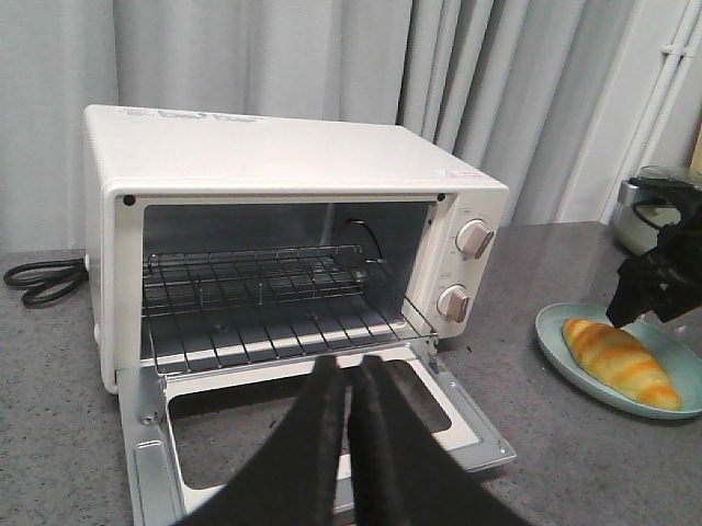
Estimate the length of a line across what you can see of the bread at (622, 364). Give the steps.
True span ≈ 6.2 cm
Edges: (609, 386), (637, 340)
Apparent span = √((637 − 609)² + (386 − 340)²) = 54 px
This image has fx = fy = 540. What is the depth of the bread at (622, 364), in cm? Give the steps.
Distance from the camera = focal length × true span / apparent span = 540 × 6.2 / 54 = 62.0 cm
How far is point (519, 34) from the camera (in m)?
0.832
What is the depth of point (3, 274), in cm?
58.9
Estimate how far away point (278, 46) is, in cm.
66.6
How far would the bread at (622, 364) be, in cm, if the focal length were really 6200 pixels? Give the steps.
Distance from the camera = focal length × true span / apparent span = 6200 × 6.2 / 54 = 711.9 cm
